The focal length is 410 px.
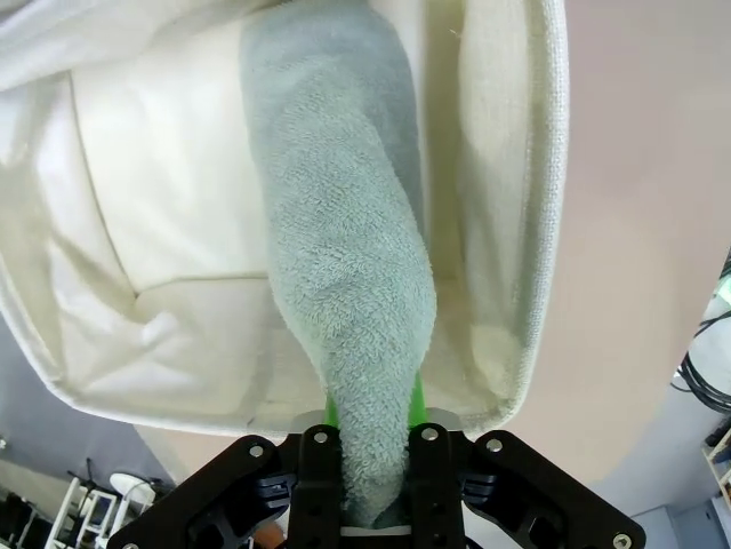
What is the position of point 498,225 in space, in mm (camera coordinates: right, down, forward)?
(53, -20, 156)

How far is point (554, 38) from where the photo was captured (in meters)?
0.097

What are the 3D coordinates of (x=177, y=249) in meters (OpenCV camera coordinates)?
(-0.135, -0.020, 0.280)

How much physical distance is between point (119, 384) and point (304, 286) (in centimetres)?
17.5

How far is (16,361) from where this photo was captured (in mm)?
1740

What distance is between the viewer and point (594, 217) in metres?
0.271

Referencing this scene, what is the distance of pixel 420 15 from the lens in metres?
0.197

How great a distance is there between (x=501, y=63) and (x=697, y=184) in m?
0.259

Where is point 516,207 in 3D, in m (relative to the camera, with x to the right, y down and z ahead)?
(0.055, -0.025, 0.140)

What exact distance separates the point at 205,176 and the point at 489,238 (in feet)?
0.606

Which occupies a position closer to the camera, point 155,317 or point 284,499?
point 284,499

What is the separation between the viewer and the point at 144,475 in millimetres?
2246

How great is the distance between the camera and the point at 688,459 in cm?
216.1

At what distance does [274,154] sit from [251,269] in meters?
0.146

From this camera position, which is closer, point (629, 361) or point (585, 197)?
point (585, 197)

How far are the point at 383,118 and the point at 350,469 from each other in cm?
15.3

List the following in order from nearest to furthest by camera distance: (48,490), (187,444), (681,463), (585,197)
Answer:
1. (585,197)
2. (187,444)
3. (681,463)
4. (48,490)

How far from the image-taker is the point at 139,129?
23.1cm

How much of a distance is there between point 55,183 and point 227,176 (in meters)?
0.129

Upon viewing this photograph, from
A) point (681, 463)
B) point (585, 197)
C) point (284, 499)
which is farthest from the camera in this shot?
point (681, 463)

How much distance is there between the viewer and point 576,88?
222 millimetres

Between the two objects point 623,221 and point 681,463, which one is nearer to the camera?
point 623,221

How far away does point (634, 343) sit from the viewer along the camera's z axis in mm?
341
